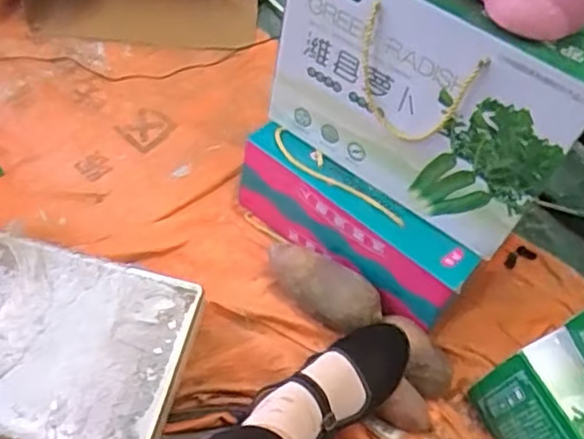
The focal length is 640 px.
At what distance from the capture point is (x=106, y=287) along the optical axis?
2.427 feet

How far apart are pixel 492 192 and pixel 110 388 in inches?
18.57

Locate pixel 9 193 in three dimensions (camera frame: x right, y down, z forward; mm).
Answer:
(-430, -39, 943)

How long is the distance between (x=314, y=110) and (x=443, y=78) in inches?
7.83

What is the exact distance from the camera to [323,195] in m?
0.838

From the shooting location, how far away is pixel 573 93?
24.28 inches

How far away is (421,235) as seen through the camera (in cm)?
80.0

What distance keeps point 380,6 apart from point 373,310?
36.9 centimetres

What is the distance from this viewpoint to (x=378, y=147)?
2.639 ft

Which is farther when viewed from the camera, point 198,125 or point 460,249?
point 198,125

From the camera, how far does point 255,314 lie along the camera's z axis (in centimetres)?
84.3

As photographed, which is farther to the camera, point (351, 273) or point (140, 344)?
point (351, 273)

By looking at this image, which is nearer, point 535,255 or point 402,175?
point 402,175

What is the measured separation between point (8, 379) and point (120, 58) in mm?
671

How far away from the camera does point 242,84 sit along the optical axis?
1.107 metres

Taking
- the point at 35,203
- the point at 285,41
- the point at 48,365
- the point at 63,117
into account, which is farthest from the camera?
the point at 63,117

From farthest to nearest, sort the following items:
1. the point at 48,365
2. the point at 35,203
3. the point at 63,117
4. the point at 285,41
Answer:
the point at 63,117 > the point at 35,203 > the point at 285,41 > the point at 48,365

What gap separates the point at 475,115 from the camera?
684 mm

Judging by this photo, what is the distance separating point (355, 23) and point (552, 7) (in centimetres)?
20.1

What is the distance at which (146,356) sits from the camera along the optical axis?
0.698 meters

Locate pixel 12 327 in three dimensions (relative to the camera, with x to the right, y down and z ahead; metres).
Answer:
(-0.314, 0.121, 0.692)

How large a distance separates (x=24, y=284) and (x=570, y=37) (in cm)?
63.9

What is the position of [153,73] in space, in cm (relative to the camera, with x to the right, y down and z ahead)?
(-25.3, -26.5, 115.2)
